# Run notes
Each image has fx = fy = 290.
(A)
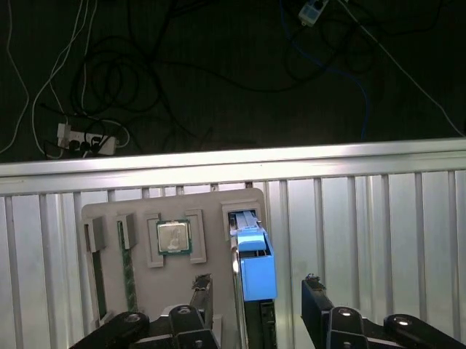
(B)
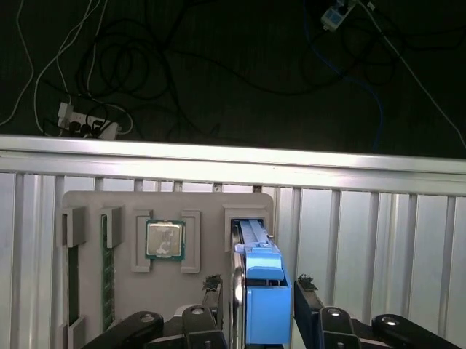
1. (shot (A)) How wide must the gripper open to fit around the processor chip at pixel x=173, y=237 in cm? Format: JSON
{"result_cm": 3.6}
